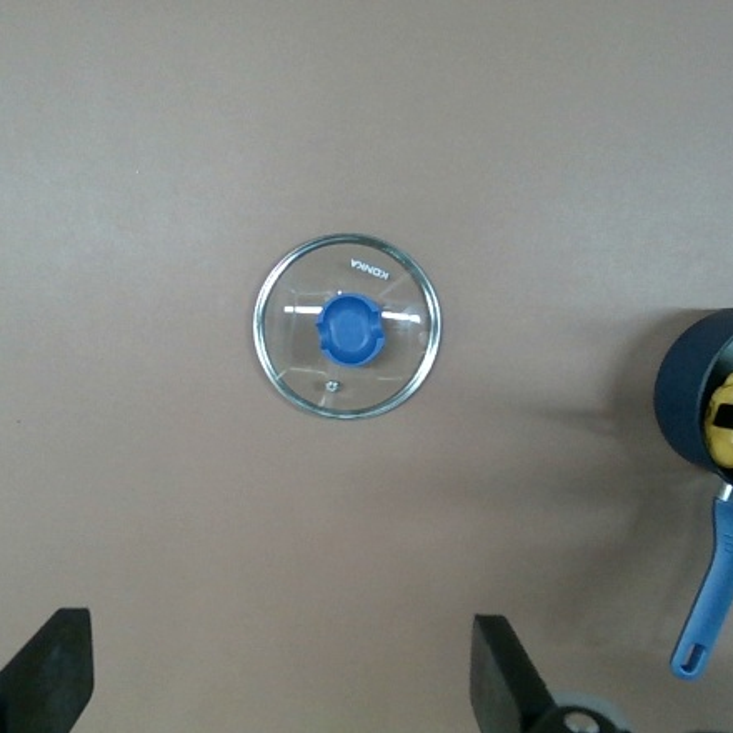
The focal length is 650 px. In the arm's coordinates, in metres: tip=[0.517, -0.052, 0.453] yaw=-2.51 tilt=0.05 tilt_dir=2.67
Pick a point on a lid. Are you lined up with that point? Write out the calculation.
Lid: pixel (350, 327)
Spot straight below the gripper: (302, 409)
Gap right in the image ≈ 0.044 m
Gap up in the image ≈ 0.078 m
Image right, in the arm's axes = (cos(yaw), sin(yaw)) = (cos(-2.51), sin(-2.51)) = (-0.807, -0.590)
Image up, in the arm's axes = (-sin(yaw), cos(yaw)) = (0.590, -0.807)
Move = gap right × image right + gap up × image up = 0.044 × (-0.807, -0.590) + 0.078 × (0.590, -0.807) = (0.011, -0.089) m
Goal = tip + move = (0.517, -0.052) + (0.011, -0.089) = (0.528, -0.141) m
Length of the move = √(0.011² + (-0.089)²) = 0.090 m
Lined up (within 0.02 m)? 0.090 ≥ 0.02, so no
